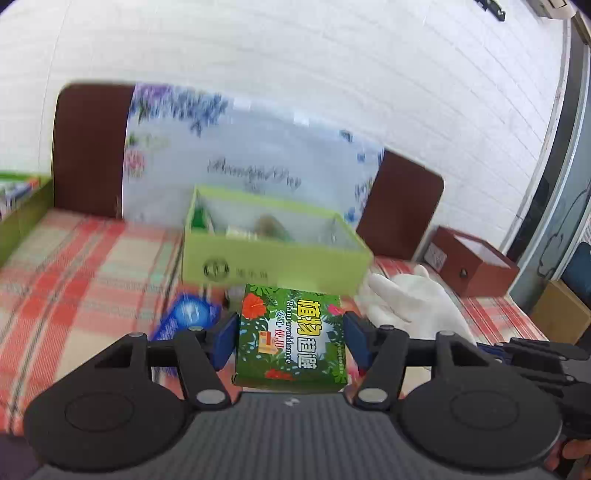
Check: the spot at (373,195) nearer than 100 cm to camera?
Yes.

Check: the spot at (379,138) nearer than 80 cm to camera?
Yes.

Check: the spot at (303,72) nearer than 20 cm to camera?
No.

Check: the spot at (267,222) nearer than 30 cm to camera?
No.

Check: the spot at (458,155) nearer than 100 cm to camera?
Yes.

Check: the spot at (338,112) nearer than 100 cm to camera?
Yes.

